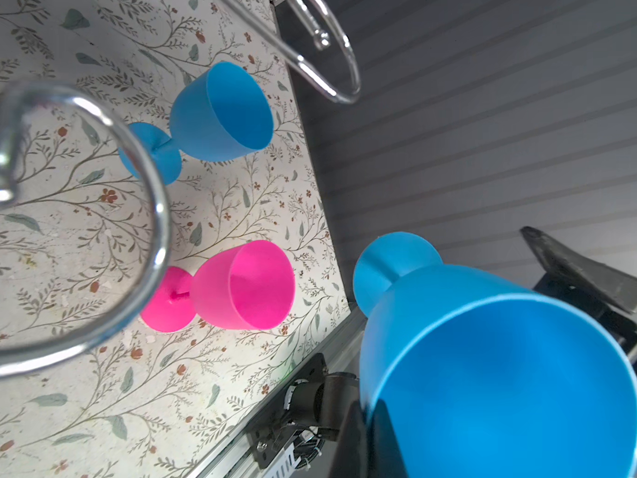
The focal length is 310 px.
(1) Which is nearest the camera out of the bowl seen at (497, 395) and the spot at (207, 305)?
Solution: The closer one is the bowl seen at (497, 395).
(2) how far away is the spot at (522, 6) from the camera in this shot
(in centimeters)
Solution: Somewhere near 49.9 cm.
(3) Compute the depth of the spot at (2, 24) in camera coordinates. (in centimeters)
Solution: Close to 33.8 cm.
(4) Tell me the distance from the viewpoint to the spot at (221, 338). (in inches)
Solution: Maybe 18.2 in.
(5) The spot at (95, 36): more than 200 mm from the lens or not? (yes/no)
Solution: yes
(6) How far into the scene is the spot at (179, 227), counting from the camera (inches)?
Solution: Around 17.4 in.
